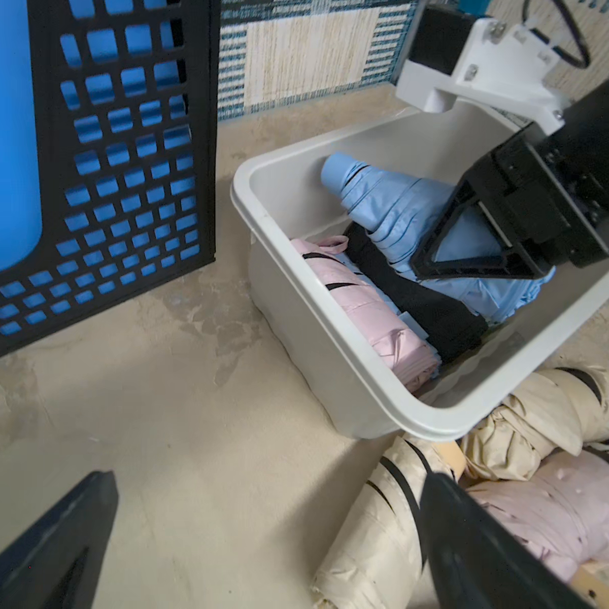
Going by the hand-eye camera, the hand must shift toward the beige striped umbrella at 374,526 down.
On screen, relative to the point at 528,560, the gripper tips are higher.
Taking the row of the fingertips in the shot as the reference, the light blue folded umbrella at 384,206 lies above it.
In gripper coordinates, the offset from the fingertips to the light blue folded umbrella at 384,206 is 0.086 m right, 0.027 m up and 0.197 m forward.
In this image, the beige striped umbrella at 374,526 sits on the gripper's right.
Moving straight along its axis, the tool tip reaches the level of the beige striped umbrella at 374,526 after 0.073 m.
